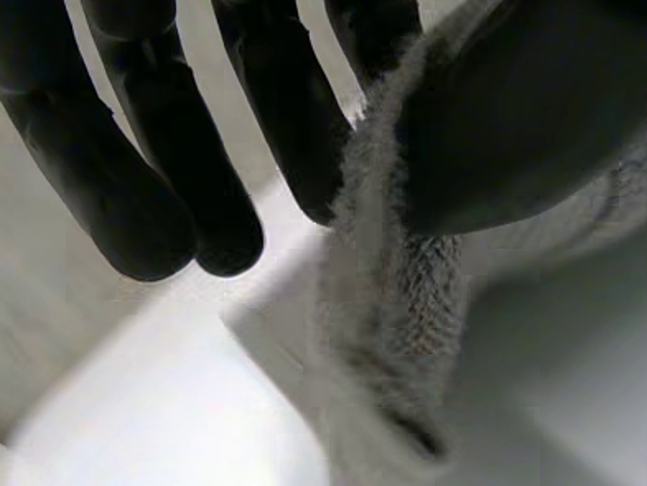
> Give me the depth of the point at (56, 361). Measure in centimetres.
66.4 centimetres
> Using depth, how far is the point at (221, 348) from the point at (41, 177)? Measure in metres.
0.267 metres
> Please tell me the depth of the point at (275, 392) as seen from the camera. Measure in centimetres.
41.8 centimetres
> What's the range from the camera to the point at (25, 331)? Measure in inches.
25.5 inches
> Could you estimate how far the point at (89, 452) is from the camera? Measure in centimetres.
51.4 centimetres
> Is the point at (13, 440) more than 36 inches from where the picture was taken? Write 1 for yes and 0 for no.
0
